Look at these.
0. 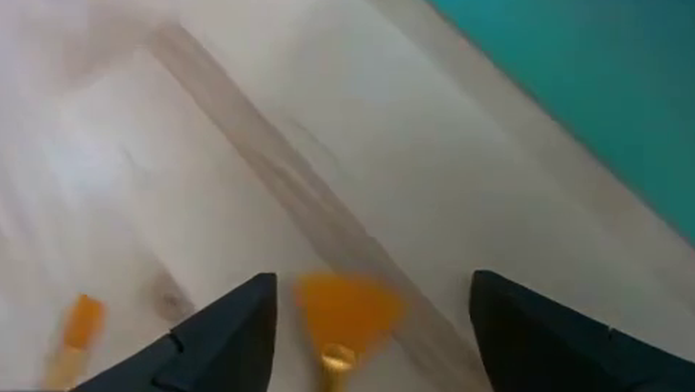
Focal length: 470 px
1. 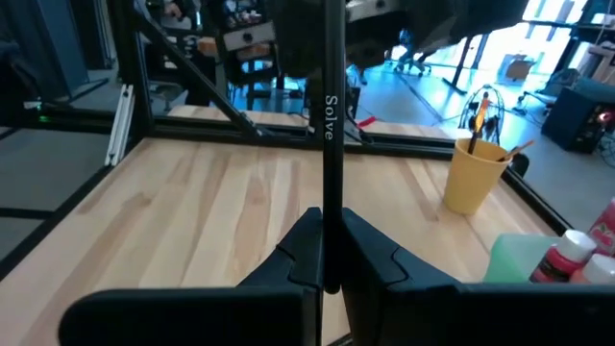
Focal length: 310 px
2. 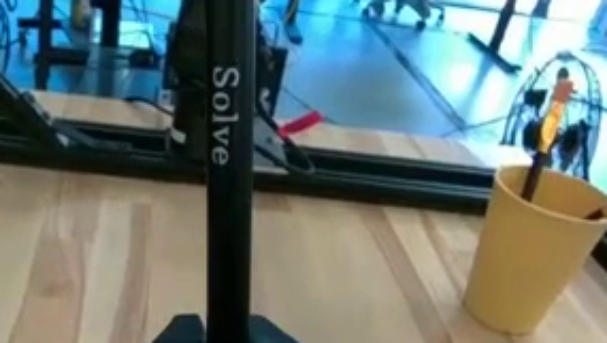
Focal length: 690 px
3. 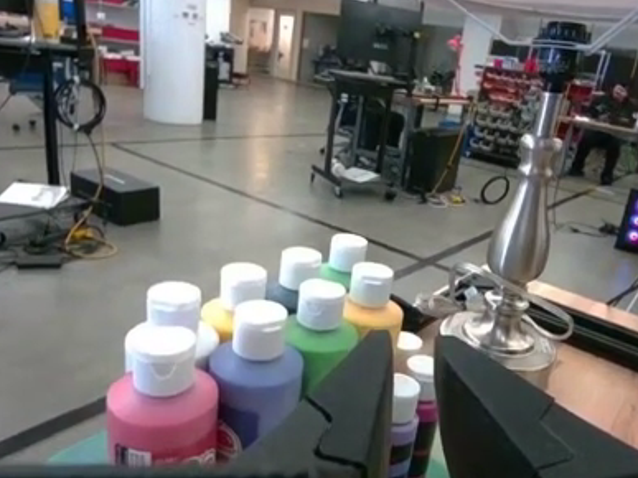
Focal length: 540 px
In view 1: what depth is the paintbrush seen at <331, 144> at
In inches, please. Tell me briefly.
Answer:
Looks like 3.6 inches.
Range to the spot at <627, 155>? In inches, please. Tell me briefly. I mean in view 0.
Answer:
Depth: 4.5 inches.
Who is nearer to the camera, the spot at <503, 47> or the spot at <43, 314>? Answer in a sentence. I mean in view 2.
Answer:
The nearer one is the spot at <43, 314>.
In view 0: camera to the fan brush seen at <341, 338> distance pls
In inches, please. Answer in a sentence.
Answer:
The fan brush seen at <341, 338> sits about 4.3 inches away.
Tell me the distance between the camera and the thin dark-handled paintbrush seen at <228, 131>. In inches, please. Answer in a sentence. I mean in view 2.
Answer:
It's roughly 3.6 inches from the lens.
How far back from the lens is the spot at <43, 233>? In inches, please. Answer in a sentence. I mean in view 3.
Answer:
That's 113.0 inches.
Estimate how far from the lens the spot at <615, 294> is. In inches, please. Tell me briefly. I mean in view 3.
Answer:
About 116.4 inches from the camera.
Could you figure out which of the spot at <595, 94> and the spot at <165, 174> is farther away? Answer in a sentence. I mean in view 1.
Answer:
The spot at <595, 94> is farther.
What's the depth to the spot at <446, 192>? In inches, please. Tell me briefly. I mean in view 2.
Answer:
Maybe 27.6 inches.
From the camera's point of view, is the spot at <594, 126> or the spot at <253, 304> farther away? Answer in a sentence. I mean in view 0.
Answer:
The spot at <594, 126> lies farther out.
